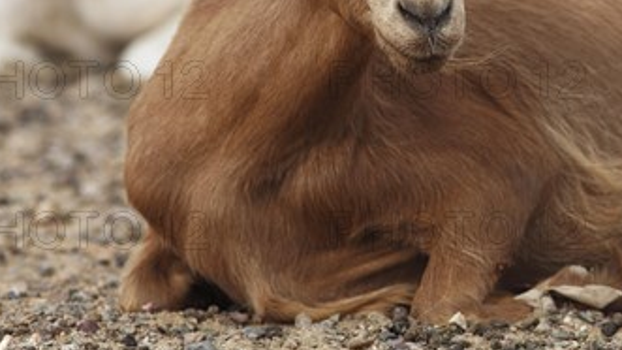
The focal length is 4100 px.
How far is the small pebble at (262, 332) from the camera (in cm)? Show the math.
Opposite edges: (246, 334), (282, 331)
True size ≈ 8.7 cm
Apparent size = √((282 - 246)² + (334 - 331)²) = 36 px
Distance = focal length × true size / apparent size = 4100 × 8.7 / 36 = 990.8 cm
